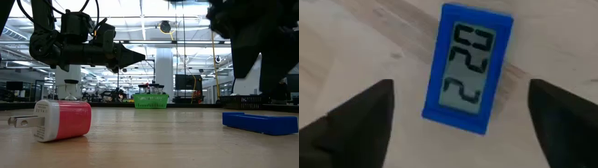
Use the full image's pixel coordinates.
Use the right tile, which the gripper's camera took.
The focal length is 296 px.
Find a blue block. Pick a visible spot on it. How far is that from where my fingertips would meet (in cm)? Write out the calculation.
Where the fingertips would meet: at (461, 91), depth ≈ 10.9 cm
Blue block: at (468, 67), depth ≈ 14.6 cm
Ahead = object depth - fingertip depth = 14.6 - 10.9 = 3.7 cm
Right of the fingertips ≈ 0.7 cm
Down from the fingertips ≈ -0.5 cm
Total distance = √(ahead² + right² + down²) = √(3.7² + 0.7² + (-0.5)²) = 3.8 cm
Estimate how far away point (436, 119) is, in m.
0.154
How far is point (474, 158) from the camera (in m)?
0.170
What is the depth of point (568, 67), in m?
0.149
